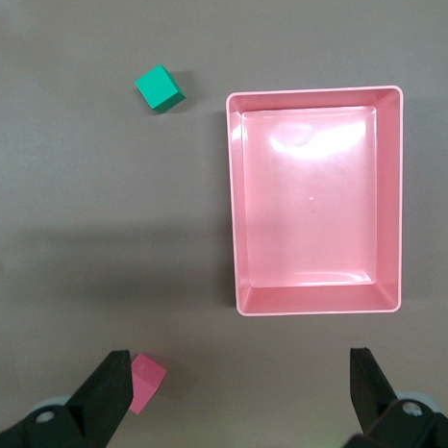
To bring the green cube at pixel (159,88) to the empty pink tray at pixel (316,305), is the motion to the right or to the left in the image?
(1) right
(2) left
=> (1) right
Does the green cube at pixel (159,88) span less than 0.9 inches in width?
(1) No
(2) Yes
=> (1) No
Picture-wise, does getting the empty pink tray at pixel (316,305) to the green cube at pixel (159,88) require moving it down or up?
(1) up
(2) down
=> (1) up
